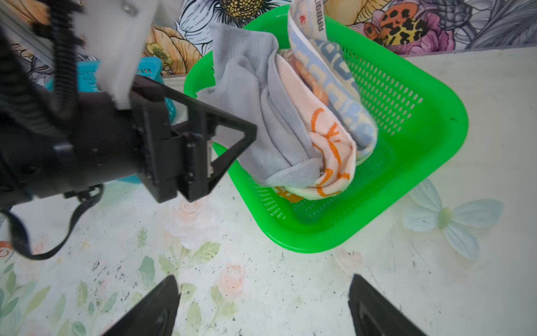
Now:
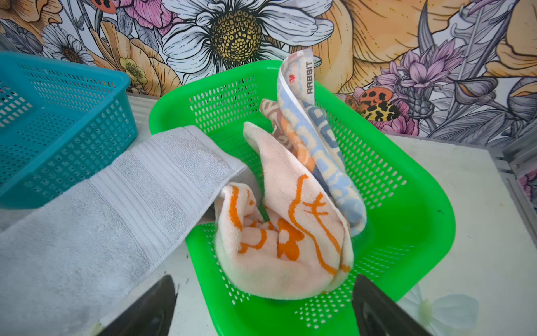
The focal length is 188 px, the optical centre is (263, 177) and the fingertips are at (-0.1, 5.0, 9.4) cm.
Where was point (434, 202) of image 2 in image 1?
[448, 111]
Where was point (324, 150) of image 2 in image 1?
[336, 82]
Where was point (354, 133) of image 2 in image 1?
[369, 63]
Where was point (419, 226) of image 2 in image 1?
[433, 137]
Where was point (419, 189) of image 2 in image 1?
[433, 103]
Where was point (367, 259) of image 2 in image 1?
[383, 177]
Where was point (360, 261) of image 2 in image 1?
[377, 182]
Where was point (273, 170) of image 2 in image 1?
[291, 110]
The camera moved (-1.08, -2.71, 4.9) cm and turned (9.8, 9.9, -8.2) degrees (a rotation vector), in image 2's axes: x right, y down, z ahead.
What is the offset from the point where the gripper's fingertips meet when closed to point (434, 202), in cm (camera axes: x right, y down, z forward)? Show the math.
Same point in image 1: (448, 111)
Lens distortion: small
With the camera's turn undone = (448, 111) rotated by (-9.8, -9.9, 8.2) degrees = (393, 172)
Shift in x = 393 - 434 = -41 px
Pixels from centre = 393 - 263 = 130 px
Depth = (focal length · move right - pixels from centre · move ahead) / shift = (188 · (-1.08) - 130 · 4.9) / (-41) = (-203.04 - 637) / (-41) = -840.04 / (-41) = 20.5 cm
Right of the camera ≈ 18.7 cm
Down from the camera ≈ 2.5 cm
Offset = (right, down, depth) - fingertips = (18.7, 2.5, 20.5) - (-0.1, 5.0, 9.4) = (18.8, -2.5, 11.1) cm
If I closed now, would that point be between the fingertips? no
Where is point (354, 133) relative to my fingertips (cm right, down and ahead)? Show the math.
Same point in image 1: (369, 63)
Lens distortion: small
With the camera's turn undone = (369, 63) rotated by (-9.8, -9.9, 8.2) degrees = (334, 121)
Shift in x = 334 - 354 = -20 px
Pixels from centre = 334 - 263 = 71 px
Depth = (focal length · move right - pixels from centre · move ahead) / shift = (188 · (-1.08) - 71 · 4.9) / (-20) = (-203.04 - 347.9) / (-20) = -550.94 / (-20) = 27.5 cm
Right of the camera ≈ 13.4 cm
Down from the camera ≈ -6.0 cm
Offset = (right, down, depth) - fingertips = (13.4, -6.0, 27.5) - (-0.1, 5.0, 9.4) = (13.5, -11.0, 18.1) cm
If I closed now, would that point be between the fingertips? no
